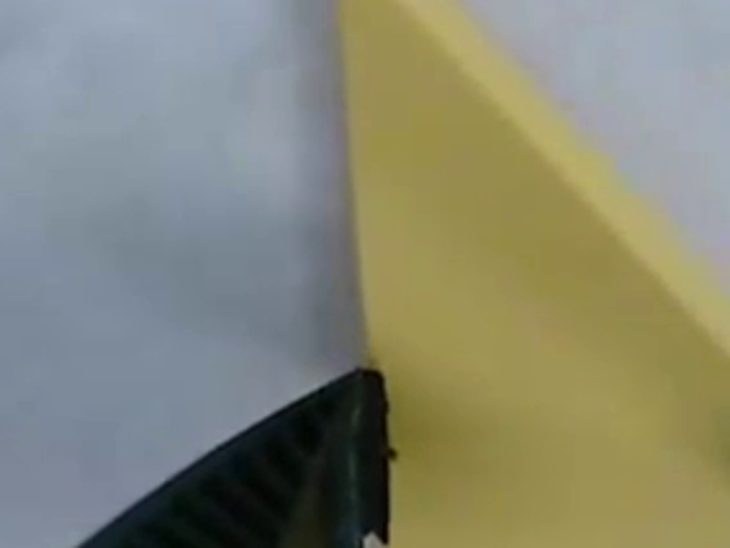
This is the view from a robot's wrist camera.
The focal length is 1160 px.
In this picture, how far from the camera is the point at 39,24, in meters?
The point at 39,24 sits about 0.129 m away.
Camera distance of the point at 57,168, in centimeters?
Around 13.6 cm.
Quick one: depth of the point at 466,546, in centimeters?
14.0 cm, roughly.
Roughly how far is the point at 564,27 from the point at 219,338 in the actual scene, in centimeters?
Around 5.6 cm.
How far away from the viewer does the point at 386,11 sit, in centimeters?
The camera is 11.5 cm from the point at 386,11.
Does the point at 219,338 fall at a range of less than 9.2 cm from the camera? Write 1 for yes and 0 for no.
0
